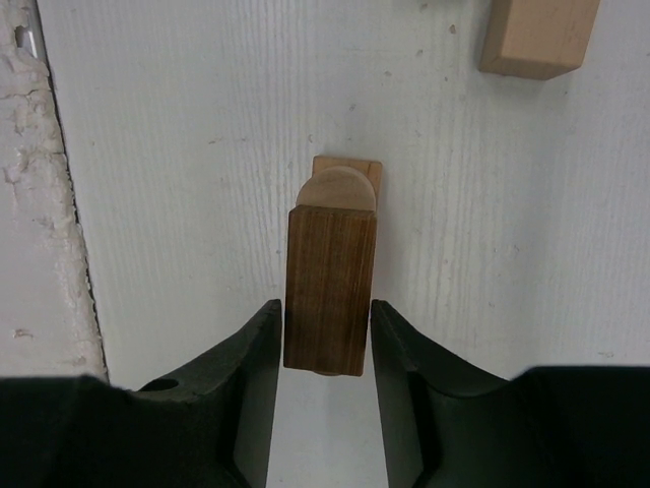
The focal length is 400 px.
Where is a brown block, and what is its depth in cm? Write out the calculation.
Pixel: (330, 258)
Edges: (321, 372), (333, 209)
Size in pixels = √((333 − 321)² + (372 − 209)²) = 163 px
True size ≈ 5.9 cm
Depth = focal length × true size / size in pixels = 400 × 5.9 / 163 = 14.5 cm
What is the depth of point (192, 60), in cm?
17.9
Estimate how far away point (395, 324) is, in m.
0.11
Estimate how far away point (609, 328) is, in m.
0.19
